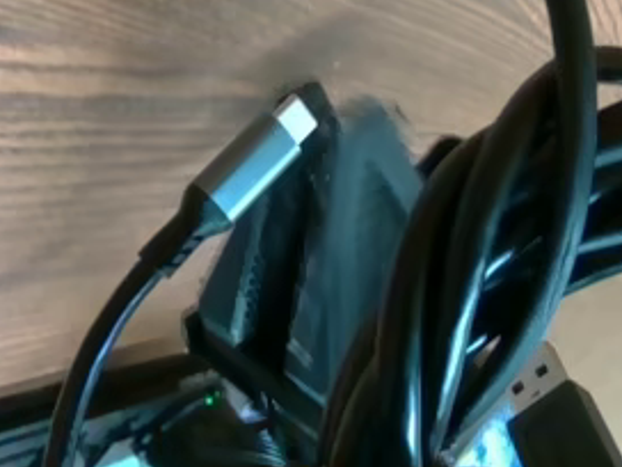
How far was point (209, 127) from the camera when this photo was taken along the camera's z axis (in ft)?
1.06

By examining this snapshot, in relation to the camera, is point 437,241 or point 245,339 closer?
point 437,241

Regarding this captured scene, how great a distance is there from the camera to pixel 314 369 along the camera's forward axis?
0.21 metres

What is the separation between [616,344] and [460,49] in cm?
59.8

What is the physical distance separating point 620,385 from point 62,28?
2.722ft

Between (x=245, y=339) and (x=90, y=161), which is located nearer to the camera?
(x=245, y=339)

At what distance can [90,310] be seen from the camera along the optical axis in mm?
374

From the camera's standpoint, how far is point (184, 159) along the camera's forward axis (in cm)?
32.8

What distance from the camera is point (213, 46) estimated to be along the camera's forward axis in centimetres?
28.5

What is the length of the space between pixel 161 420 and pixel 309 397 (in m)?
0.27

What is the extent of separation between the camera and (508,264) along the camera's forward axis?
8.5 cm

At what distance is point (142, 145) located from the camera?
0.30 meters

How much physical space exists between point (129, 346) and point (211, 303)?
0.22 metres

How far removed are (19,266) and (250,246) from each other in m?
0.14

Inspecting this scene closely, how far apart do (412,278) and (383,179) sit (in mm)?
109

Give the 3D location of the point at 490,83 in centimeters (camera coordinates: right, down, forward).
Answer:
(12.0, -10.0, 48.9)

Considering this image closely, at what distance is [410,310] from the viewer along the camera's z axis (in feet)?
0.27

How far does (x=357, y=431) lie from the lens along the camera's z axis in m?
0.08

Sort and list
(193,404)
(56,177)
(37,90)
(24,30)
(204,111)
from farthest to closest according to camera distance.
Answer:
(193,404), (204,111), (56,177), (37,90), (24,30)

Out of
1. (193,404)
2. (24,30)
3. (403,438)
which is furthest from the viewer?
(193,404)

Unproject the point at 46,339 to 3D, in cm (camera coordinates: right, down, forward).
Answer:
(-12.6, 5.1, 37.0)

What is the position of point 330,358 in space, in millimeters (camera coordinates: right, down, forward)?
(6, 33, 199)

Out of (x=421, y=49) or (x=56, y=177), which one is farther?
(x=421, y=49)
